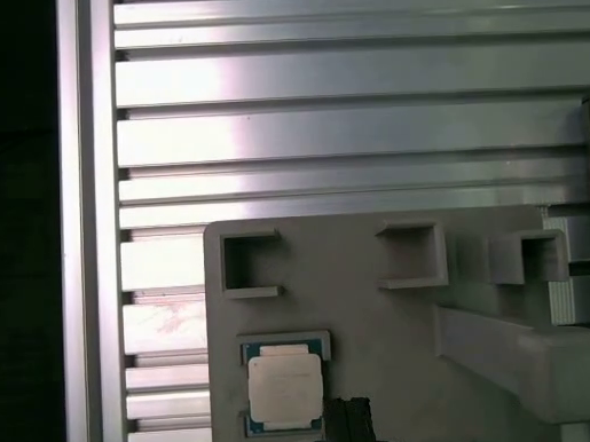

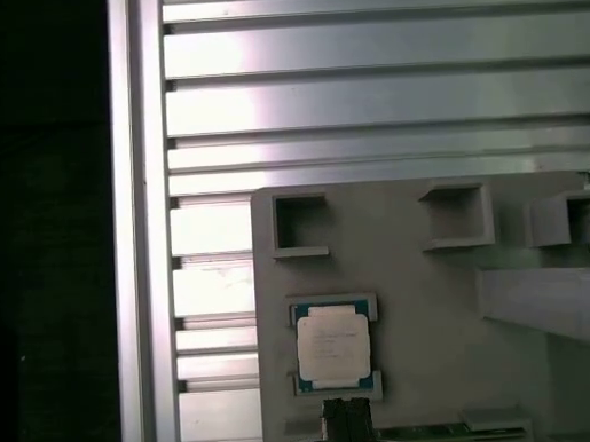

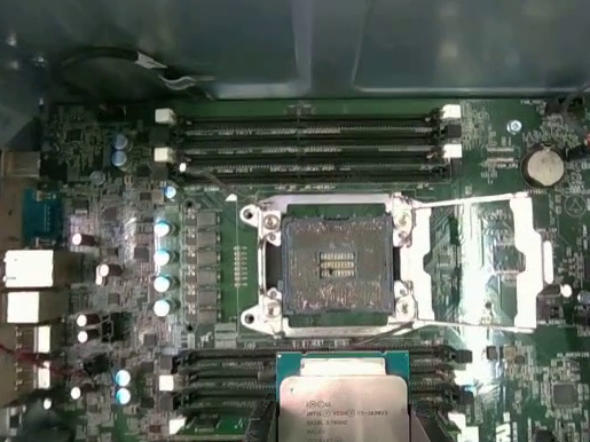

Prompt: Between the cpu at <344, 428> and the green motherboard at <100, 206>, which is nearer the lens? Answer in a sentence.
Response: Of the green motherboard at <100, 206> and the cpu at <344, 428>, the camera is closer to the cpu.

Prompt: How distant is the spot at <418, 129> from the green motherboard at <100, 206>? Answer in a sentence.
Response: The Euclidean distance from the green motherboard at <100, 206> to the spot at <418, 129> measures 178 mm.

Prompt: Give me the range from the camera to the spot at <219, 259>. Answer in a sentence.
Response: Seen from the camera, the spot at <219, 259> lies at a depth of 245 mm.

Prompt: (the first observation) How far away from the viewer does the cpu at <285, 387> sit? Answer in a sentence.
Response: From the lens, the cpu at <285, 387> is about 261 mm away.

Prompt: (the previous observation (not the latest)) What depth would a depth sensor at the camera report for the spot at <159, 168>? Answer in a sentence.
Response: Looking through the camera, the spot at <159, 168> is about 307 mm away.

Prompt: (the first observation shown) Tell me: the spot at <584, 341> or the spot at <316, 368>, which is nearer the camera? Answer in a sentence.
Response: In the depth comparison of the spot at <584, 341> and the spot at <316, 368>, the closer one is the spot at <584, 341>.

